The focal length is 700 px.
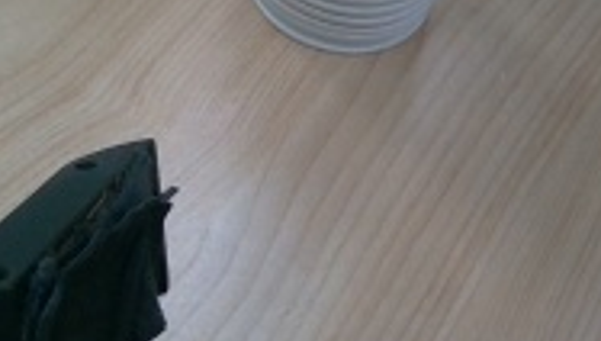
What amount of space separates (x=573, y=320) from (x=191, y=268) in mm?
120

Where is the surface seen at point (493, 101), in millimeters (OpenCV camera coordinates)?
(71, -25, 250)

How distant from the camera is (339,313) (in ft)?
0.681

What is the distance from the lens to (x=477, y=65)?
0.256m

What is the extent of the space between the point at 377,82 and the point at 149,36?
81 mm

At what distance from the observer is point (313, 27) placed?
0.245 metres

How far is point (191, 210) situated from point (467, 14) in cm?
13.2

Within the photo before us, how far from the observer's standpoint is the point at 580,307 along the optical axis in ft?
0.707

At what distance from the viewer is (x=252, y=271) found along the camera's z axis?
21.1cm

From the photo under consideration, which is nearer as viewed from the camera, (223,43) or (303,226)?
(303,226)

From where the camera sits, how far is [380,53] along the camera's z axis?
25.5cm

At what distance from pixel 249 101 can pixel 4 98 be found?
0.252 ft

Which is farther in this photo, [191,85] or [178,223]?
[191,85]

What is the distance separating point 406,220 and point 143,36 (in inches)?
4.35

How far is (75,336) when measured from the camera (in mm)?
75

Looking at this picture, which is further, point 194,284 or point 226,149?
point 226,149

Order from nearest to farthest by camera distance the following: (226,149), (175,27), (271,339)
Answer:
(271,339), (226,149), (175,27)

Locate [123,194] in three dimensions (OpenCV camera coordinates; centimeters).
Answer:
(-2.1, 0.3, 8.8)

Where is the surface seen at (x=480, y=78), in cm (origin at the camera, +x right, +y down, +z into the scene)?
(6.7, -3.4, 25.4)

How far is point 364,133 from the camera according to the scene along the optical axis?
238 millimetres

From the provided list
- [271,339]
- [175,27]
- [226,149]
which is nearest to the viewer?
[271,339]

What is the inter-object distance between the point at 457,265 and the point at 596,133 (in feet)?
0.258

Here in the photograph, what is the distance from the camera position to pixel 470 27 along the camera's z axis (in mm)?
265
